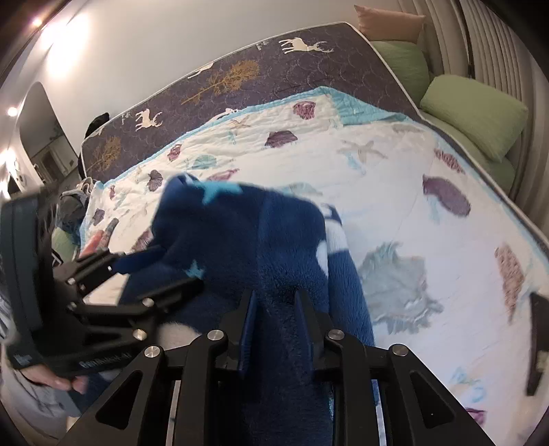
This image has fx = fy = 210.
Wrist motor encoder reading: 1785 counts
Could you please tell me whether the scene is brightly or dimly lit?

Brightly lit

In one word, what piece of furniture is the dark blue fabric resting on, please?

Bed

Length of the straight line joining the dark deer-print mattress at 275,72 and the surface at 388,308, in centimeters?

100.4cm

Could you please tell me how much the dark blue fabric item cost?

I'm sorry, but the price of the dark blue fabric can't be told from the photo.

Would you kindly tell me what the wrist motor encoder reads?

1785 counts

